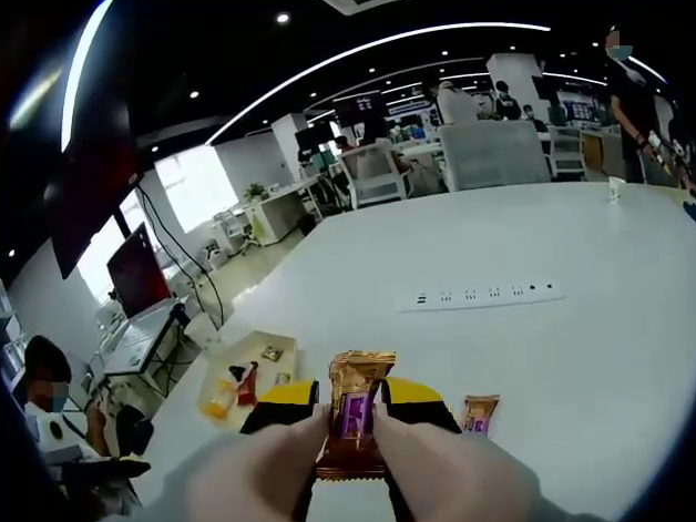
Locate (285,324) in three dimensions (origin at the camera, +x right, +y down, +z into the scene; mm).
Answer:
(-130, 130, 460)

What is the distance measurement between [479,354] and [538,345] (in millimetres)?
86

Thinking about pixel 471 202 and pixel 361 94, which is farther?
pixel 361 94

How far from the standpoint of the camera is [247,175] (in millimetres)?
5246

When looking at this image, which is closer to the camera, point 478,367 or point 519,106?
point 478,367

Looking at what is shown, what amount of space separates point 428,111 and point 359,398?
658.7 cm

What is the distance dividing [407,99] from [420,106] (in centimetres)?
43.6

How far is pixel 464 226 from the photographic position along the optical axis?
0.549m

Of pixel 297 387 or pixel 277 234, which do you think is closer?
pixel 297 387

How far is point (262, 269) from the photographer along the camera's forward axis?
10.008 feet

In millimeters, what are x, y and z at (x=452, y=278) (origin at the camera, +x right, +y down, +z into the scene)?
(193, 32, 400)

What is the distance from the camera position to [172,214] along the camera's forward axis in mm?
3590

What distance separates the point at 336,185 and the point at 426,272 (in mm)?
3849

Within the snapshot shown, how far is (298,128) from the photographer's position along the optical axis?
538.8 cm

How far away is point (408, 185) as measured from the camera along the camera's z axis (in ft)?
6.570

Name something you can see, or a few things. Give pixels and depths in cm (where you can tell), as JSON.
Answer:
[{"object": "purple label", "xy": [355, 429], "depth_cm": 9.0}, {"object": "white table", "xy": [569, 361]}, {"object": "small orange-pink wrapped sweet", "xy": [479, 413], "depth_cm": 17.2}, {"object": "white power strip", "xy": [482, 294], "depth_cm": 33.5}]

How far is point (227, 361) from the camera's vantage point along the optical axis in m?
0.379

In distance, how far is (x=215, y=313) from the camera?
2.403 m
